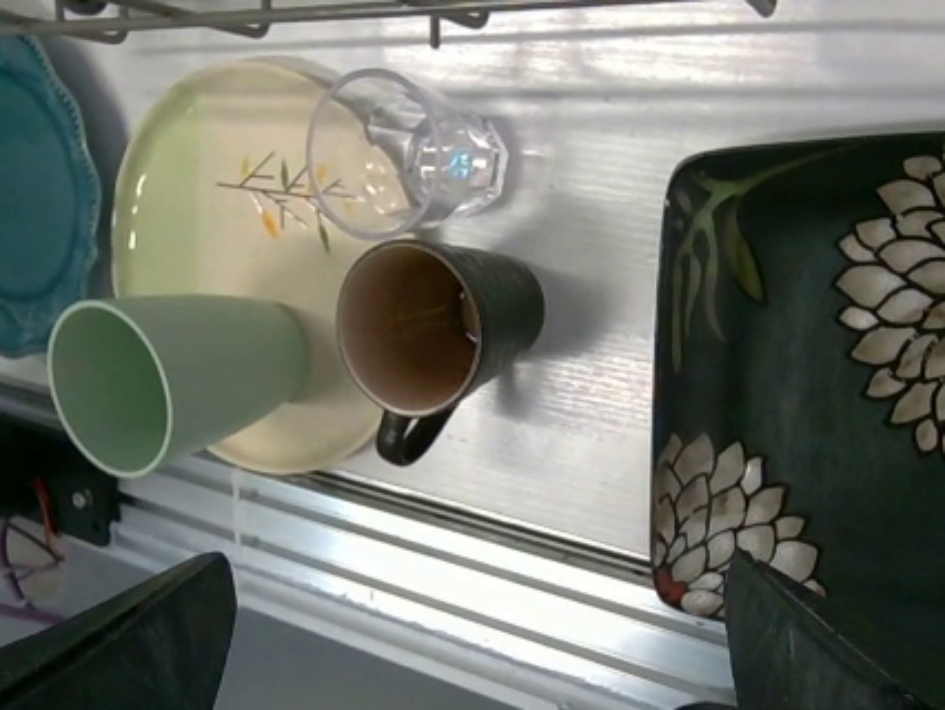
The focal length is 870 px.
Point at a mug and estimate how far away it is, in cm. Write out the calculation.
Position in the image: (225, 371)
Edge pixels: (52, 392), (305, 375)
Size in the image = √((305 − 52)² + (392 − 375)²) = 254 px
Physical size ≈ 11.8 cm
Distance from the camera = focal length × physical size / size in the image = 870 × 11.8 / 254 = 40.4 cm
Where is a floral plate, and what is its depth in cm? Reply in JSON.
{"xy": [928, 336], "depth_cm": 32.2}
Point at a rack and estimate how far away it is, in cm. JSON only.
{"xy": [85, 3], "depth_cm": 45.1}
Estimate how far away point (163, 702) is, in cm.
12.0
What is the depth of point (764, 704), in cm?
12.5
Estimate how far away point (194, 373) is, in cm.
37.2
